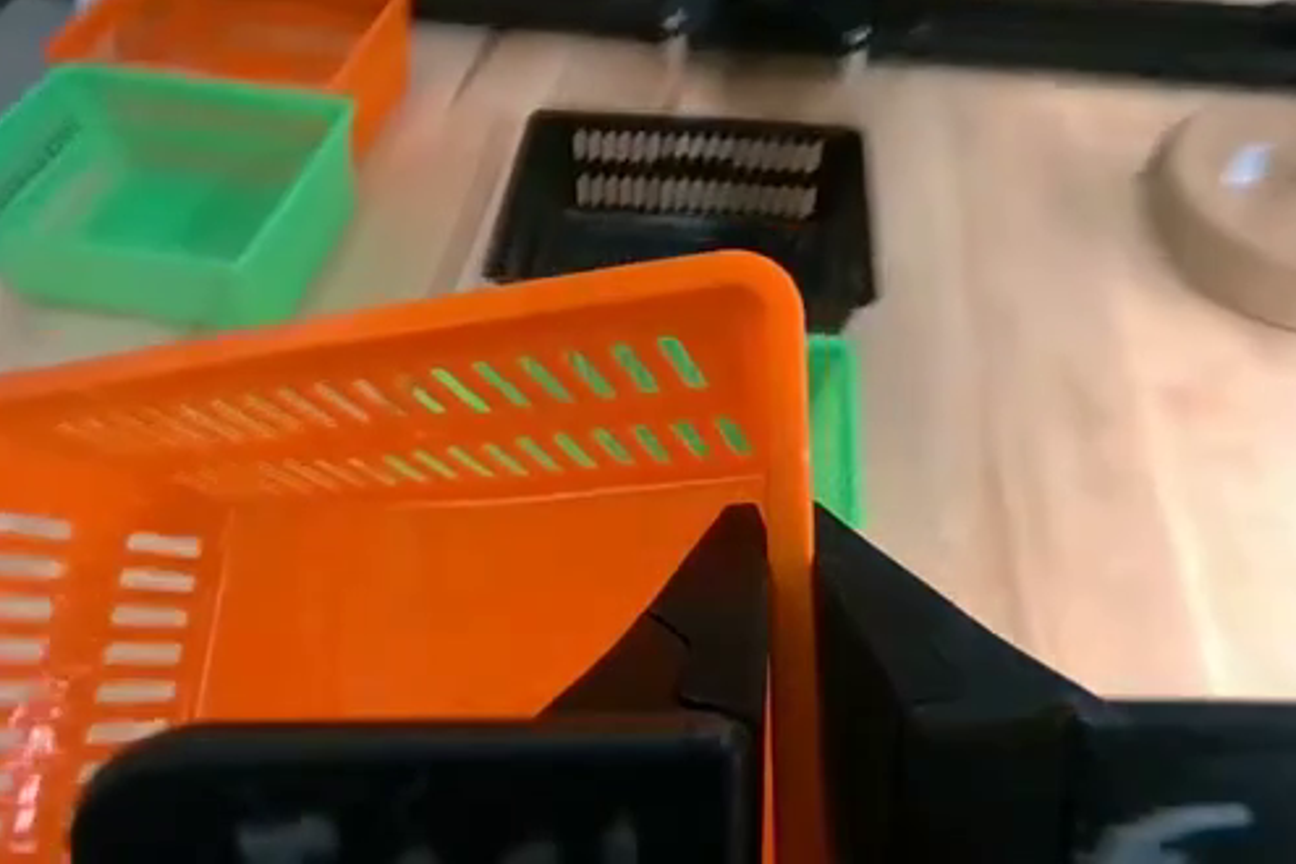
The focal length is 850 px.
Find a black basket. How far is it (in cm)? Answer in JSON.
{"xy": [640, 187], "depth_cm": 41.1}
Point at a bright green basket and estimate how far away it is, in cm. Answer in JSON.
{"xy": [145, 195], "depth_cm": 42.3}
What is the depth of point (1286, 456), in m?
0.35
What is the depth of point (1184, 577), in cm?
31.6
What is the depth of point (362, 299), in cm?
38.8
